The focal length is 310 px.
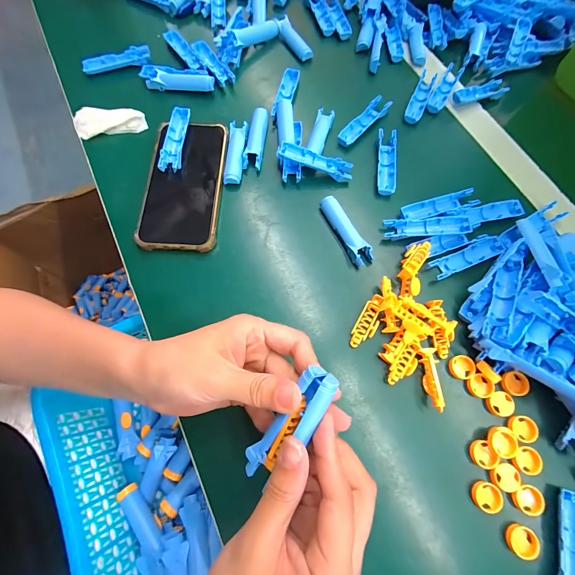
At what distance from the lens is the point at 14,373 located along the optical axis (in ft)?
0.815

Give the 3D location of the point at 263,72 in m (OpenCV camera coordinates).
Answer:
(-0.029, -0.266, 0.378)

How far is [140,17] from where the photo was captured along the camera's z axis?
1.440 feet

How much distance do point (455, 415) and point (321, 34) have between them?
477 millimetres

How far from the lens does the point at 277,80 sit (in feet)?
1.187

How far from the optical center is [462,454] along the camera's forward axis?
24.1 centimetres

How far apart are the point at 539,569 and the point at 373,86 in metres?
0.491

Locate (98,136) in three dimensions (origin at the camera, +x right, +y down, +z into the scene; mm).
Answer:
(-209, -167, 339)

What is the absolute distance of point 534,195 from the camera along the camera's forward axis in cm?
32.7

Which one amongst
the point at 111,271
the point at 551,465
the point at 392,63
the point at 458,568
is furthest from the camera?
the point at 111,271

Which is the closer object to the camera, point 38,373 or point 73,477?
point 38,373

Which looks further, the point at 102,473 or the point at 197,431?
the point at 102,473

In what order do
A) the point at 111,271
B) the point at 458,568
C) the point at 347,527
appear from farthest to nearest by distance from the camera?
1. the point at 111,271
2. the point at 458,568
3. the point at 347,527

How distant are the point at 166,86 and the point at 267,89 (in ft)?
0.389

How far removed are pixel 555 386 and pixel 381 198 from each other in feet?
0.709

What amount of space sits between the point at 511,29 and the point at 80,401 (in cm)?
70.6

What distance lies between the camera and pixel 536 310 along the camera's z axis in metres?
0.247

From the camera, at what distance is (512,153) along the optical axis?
1.125ft

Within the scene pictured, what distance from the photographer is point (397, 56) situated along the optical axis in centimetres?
38.5

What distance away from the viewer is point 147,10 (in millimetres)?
430

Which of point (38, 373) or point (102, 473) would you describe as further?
point (102, 473)

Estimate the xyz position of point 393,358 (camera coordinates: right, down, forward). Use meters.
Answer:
(0.088, 0.058, 0.251)

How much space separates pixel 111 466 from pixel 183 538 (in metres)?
0.105
